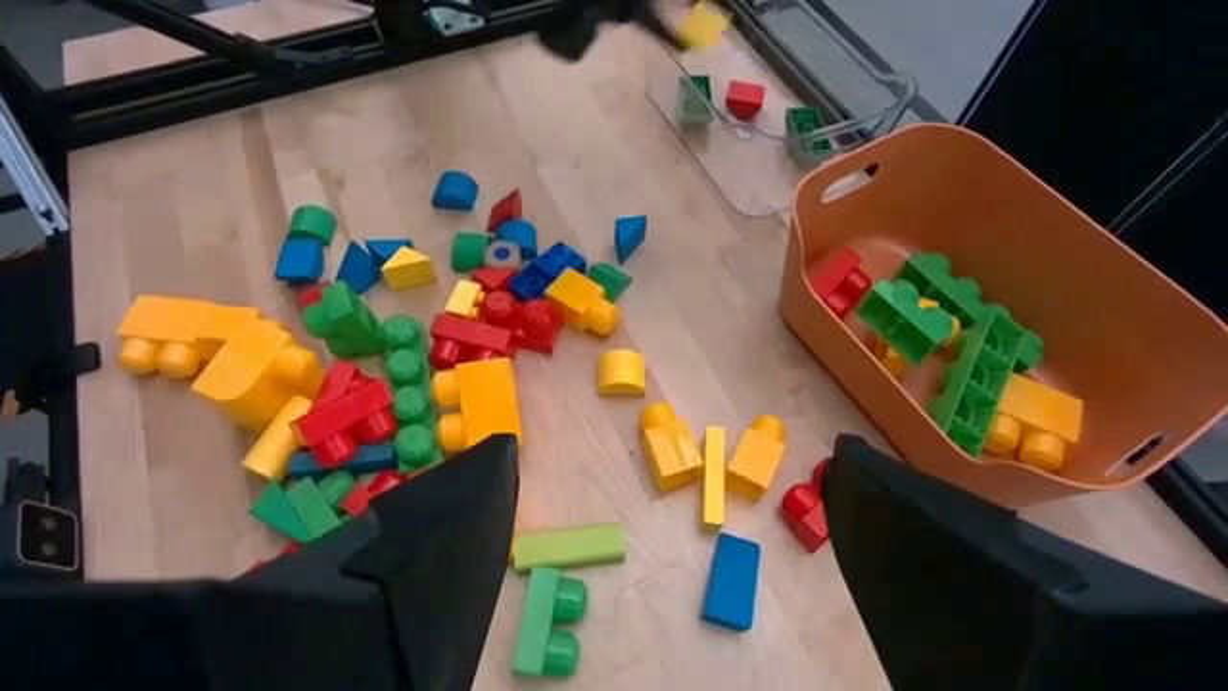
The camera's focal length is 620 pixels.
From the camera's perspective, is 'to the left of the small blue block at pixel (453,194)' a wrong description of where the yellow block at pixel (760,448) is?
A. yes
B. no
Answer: A
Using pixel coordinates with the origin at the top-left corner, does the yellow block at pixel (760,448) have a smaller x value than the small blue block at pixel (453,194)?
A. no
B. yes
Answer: A
